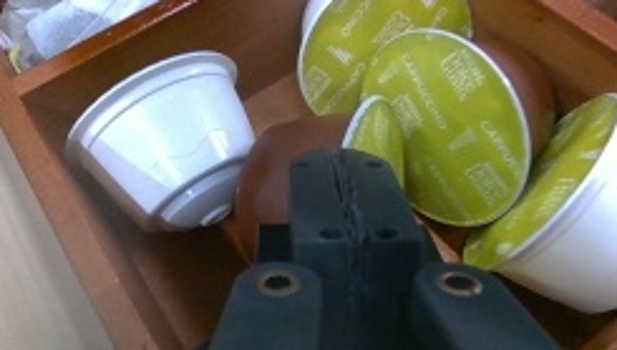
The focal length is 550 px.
I want to know how far point (74, 36) is from point (124, 300). In inches, please. Round it.
=> 4
Estimate how far from the lens point (74, 36) is. In inches, please. Round it.
=> 7
Work out whether point (479, 104) or point (381, 303) is the more distant one.
=> point (479, 104)
how much deeper in the frame is point (275, 91) than point (124, 300)
In inches, please. Round it.
=> 3
